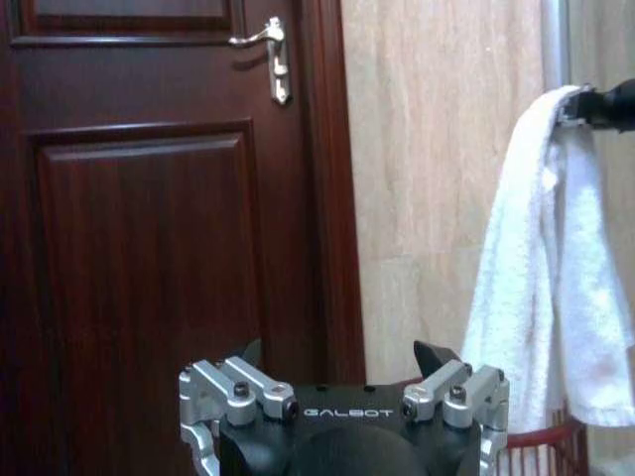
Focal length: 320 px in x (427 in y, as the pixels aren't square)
From where this photo was taken, how far away is the surface at x=463, y=145 (centimeters)? Digits only.
72.7
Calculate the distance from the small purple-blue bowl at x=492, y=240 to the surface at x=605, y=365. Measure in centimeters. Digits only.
No small purple-blue bowl in view
Locate the towel and estimate the distance from the camera (centimeters).
x=555, y=269, 48.4cm
Between the surface at x=305, y=253 and the surface at x=429, y=407, which is further from where the shot was taken?
surface at x=305, y=253
I'd like the distance from the camera to the door handle. Measure in centimeters. Digits only.
72.3
